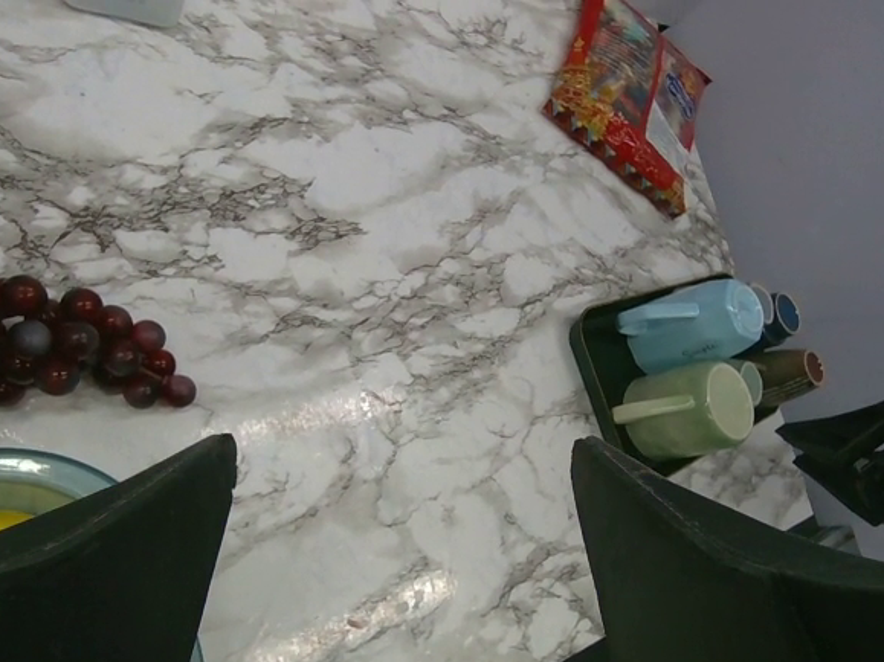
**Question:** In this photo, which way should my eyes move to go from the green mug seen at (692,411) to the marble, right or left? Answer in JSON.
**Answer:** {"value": "left"}

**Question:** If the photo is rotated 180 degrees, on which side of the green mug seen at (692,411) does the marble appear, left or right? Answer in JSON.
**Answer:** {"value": "right"}

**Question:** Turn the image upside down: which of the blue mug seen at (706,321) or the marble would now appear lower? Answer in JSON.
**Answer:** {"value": "the marble"}

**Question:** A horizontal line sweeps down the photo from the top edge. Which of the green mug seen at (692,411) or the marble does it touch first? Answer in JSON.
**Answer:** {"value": "the marble"}

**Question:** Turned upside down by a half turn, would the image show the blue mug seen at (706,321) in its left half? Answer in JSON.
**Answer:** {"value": "yes"}

